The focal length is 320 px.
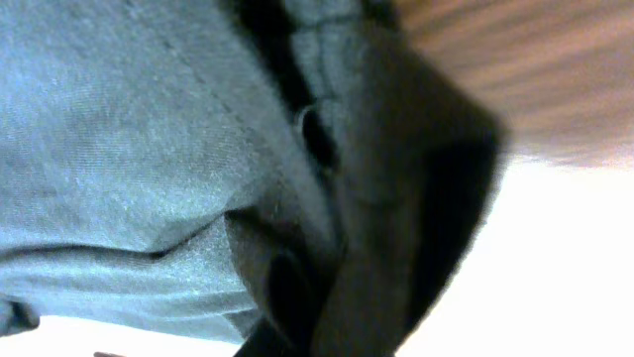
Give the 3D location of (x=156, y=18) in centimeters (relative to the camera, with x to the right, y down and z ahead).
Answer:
(-4.1, -4.1, 8.2)

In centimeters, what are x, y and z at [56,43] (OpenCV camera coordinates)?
(-7.6, -4.0, 9.4)

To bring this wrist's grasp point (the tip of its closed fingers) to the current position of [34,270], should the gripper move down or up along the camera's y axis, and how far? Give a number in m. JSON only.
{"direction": "down", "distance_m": 0.023}

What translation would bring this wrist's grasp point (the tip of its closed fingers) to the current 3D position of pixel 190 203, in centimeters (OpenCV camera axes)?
(-4.5, -2.5, 2.4)

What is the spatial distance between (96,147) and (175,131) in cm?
3.6

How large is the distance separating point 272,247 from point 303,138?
3.7cm

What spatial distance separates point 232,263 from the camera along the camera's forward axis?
12.3cm

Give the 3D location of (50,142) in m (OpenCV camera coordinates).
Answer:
(-0.101, -0.013, 0.122)

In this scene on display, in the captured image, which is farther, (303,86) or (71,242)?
(71,242)

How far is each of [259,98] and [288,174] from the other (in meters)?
0.02

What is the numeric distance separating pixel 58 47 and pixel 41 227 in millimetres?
117

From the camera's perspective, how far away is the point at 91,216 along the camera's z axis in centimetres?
14.3

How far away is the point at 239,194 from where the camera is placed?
0.11 meters

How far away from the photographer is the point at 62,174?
0.13 meters

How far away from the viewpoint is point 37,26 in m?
0.09

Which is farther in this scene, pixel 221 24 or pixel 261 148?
pixel 261 148

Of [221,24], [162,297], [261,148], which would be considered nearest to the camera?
[221,24]

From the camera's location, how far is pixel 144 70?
0.09 meters

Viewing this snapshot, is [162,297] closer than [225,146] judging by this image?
No

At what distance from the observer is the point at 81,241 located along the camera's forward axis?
165 mm

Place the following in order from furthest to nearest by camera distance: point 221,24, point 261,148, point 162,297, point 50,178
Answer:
point 162,297 → point 50,178 → point 261,148 → point 221,24

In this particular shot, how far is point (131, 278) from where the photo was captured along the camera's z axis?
0.16 metres

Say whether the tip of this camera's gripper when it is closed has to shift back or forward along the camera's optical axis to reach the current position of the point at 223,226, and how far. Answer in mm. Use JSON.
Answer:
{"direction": "forward", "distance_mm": 25}

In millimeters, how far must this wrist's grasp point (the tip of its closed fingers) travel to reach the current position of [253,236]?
29

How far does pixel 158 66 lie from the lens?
0.299 feet

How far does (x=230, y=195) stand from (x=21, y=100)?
0.271 feet

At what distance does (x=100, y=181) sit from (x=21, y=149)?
0.134 ft
